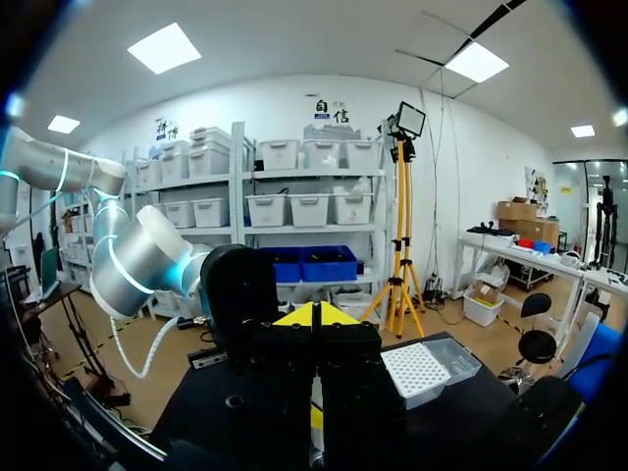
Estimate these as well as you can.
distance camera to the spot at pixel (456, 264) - 207 cm
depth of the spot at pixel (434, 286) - 218 cm
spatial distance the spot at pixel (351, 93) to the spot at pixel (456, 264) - 233 cm
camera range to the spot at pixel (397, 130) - 124 cm
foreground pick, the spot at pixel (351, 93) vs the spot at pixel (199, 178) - The spot at pixel (199, 178)
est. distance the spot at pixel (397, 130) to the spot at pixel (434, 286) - 188 cm
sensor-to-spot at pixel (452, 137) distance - 207 cm
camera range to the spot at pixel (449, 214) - 217 cm
